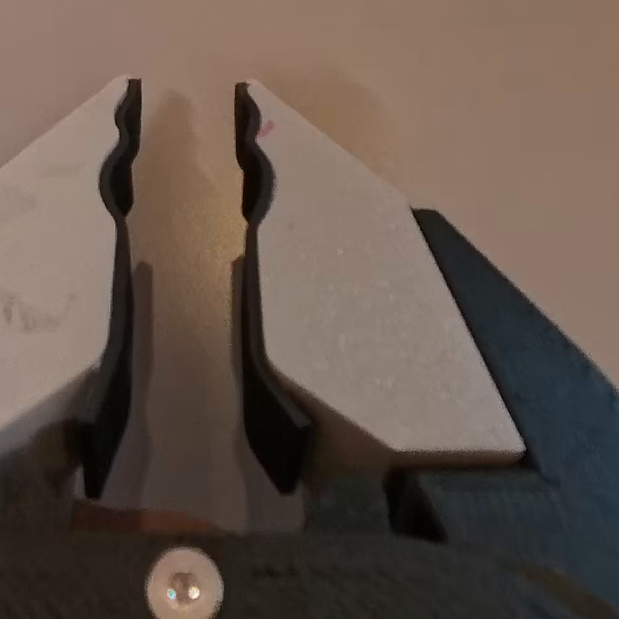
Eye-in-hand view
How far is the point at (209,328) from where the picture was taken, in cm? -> That's 17.7 cm.
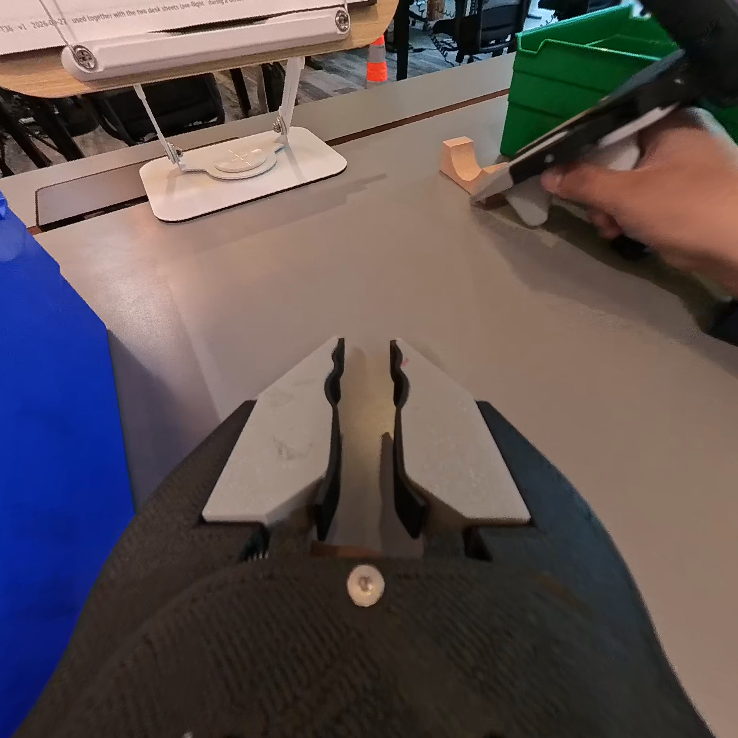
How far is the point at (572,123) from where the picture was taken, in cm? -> That's 24.7 cm.
